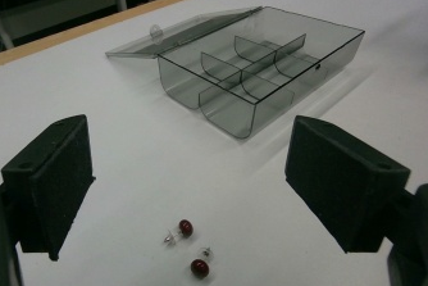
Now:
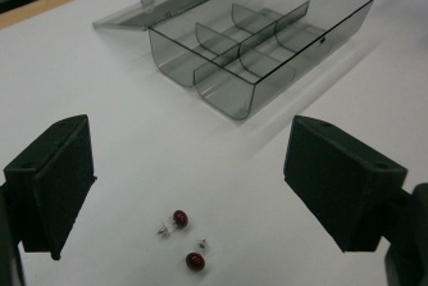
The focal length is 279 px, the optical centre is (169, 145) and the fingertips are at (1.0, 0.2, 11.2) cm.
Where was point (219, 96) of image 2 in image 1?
[223, 117]
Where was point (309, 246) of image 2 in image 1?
[311, 256]
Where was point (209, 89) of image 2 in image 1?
[213, 110]
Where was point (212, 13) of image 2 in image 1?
[216, 44]
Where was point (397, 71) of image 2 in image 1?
[392, 96]
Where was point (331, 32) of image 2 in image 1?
[325, 60]
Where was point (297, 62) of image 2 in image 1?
[295, 86]
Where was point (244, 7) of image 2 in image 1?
[245, 39]
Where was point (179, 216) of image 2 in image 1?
[185, 225]
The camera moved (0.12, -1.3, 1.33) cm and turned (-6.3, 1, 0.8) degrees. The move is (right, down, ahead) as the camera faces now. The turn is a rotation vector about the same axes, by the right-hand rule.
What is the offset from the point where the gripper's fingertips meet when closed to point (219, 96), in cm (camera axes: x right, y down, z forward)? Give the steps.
In image 1: (223, 117)
Lens distortion: small, but the shift is too small to rely on once the turn is undone
Depth ≈ 23.6 cm
Right of the camera = (x - centre x) × depth / focal length = (219 - 169) × 23.6 / 279 = 4.2 cm
Down from the camera = (y - centre y) × depth / focal length = (96 - 145) × 23.6 / 279 = -4.1 cm
From the fingertips = (right, down, depth) - fingertips = (4.2, -4.1, 23.6) - (1.0, 0.2, 11.2) = (3.2, -4.3, 12.4) cm
Would closing now pinch that exact spot? no
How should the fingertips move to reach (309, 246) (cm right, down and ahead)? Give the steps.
In image 1: (311, 256)
Lens distortion: small
With the camera's turn undone = (311, 256) rotated by (6.3, -1, -0.8) degrees = (301, 219)
Shift in y = 219 - 246 = -27 px
Pixels from centre = 219 - 145 = 74 px
Depth = (focal length × move down - pixels from centre × move ahead) / shift = (279 × (-1.3) - 74 × 1.33) / (-27) = (-362.7 - 98.42) / (-27) = -461.12 / (-27) = 17.1 cm
Right of the camera ≈ 8.7 cm
Down from the camera ≈ 6.3 cm
From the fingertips = (right, down, depth) - fingertips = (8.7, 6.3, 17.1) - (1.0, 0.2, 11.2) = (7.7, 6.1, 5.9) cm
Would closing now pinch that exact spot? no
